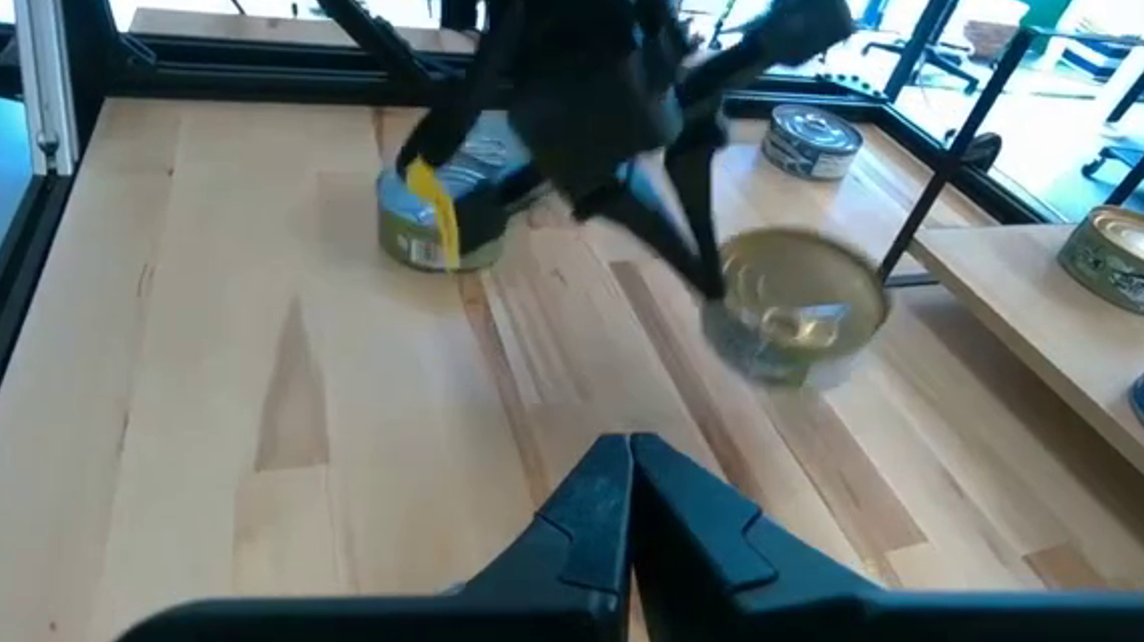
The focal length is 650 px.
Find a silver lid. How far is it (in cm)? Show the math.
Location: (805, 123)
Endpoints: (776, 109), (860, 146)
Span in the image = sqrt((860 - 776)**2 + (146 - 109)**2) = 92 px
Actual span ~ 8.3 cm
Depth = focal length * actual span / span in the image = 650 * 8.3 / 92 = 58.6 cm
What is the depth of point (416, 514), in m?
0.276
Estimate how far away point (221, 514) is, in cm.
25.9
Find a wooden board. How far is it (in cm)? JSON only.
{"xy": [1086, 344], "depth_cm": 38.9}
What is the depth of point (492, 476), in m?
0.297
